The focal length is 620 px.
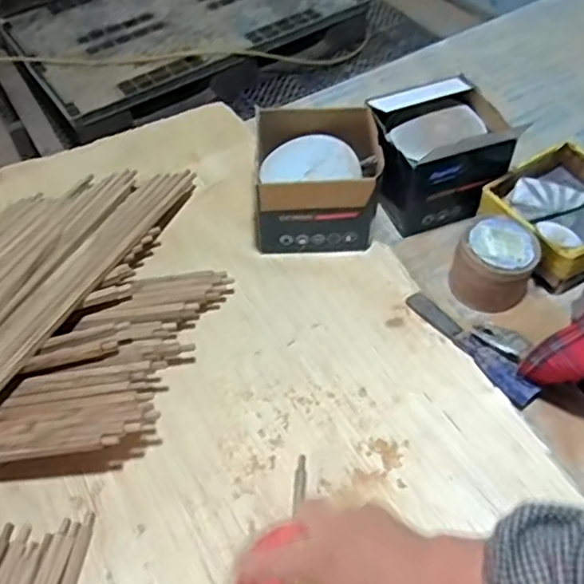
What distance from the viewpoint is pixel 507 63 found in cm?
95.0

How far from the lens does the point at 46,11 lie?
2126mm

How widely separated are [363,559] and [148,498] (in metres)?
0.241

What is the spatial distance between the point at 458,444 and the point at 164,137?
56.2 cm

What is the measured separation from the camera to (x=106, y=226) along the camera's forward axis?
0.704m

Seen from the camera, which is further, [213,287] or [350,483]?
[213,287]

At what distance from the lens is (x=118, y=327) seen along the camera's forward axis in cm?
62.2

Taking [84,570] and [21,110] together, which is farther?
[21,110]

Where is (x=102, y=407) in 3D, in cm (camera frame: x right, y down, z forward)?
(-17.3, 10.5, 56.8)

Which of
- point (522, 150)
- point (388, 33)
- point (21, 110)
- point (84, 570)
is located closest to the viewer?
point (84, 570)

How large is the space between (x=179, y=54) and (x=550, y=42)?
1313 mm

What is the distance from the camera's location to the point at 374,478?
570 millimetres

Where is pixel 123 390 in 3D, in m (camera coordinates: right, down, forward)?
(-0.157, 0.092, 0.578)

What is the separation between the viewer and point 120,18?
2.113m

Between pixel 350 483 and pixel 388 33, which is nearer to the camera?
pixel 350 483

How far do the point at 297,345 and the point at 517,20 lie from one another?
687 millimetres

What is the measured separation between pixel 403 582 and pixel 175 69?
5.985ft

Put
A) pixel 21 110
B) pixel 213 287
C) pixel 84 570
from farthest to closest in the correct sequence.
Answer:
pixel 21 110
pixel 213 287
pixel 84 570

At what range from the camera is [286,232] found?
707 mm

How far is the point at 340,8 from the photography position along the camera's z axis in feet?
6.403

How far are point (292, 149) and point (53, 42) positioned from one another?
162.6 cm

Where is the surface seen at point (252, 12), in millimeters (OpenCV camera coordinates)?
(-131, -929, 2068)

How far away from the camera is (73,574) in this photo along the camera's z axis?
530 mm
